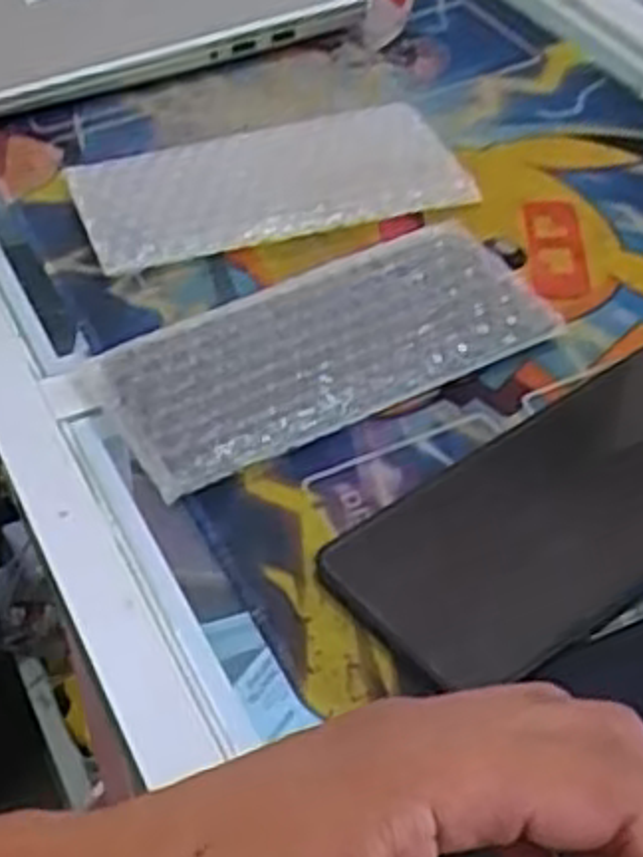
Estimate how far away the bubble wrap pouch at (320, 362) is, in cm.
44.9
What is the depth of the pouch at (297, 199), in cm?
52.0
